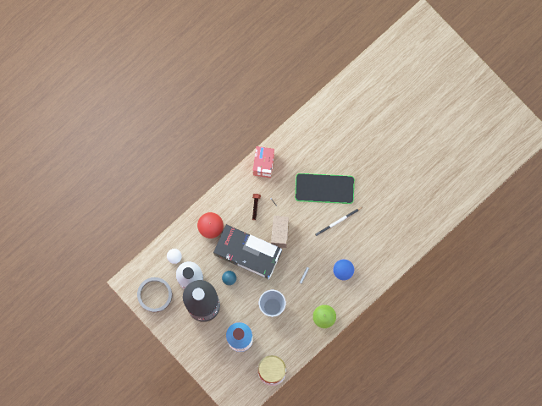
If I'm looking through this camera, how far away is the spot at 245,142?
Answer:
From the viewpoint of this photo, the spot at 245,142 is 5.66 m away.
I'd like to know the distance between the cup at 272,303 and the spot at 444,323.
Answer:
The direct distance between the cup at 272,303 and the spot at 444,323 works out to 0.88 m.
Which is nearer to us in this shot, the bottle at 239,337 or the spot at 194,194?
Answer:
Of the two, the bottle at 239,337 and the spot at 194,194, the one nearest the camera is the bottle at 239,337.
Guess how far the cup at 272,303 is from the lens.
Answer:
The range from the camera to the cup at 272,303 is 4.87 m.
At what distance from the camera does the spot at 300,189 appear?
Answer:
The spot at 300,189 has a depth from the camera of 4.91 m.
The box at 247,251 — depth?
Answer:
The image puts the box at 247,251 at a depth of 4.84 m.
